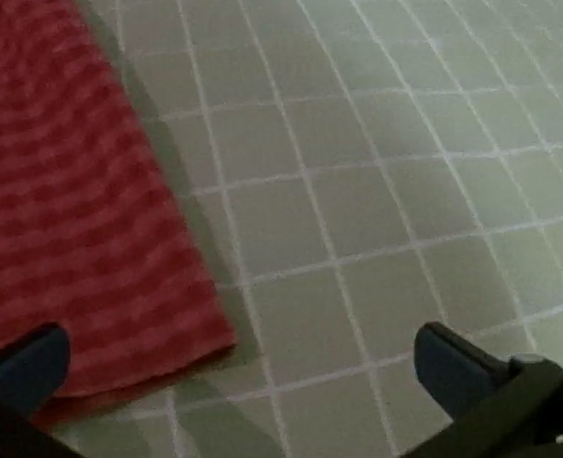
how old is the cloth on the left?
can't tell from the photo

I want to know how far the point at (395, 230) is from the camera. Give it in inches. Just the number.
8.7

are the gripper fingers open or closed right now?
The gripper fingers are open, with a wide gap between them.

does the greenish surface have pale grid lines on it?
yes, it does

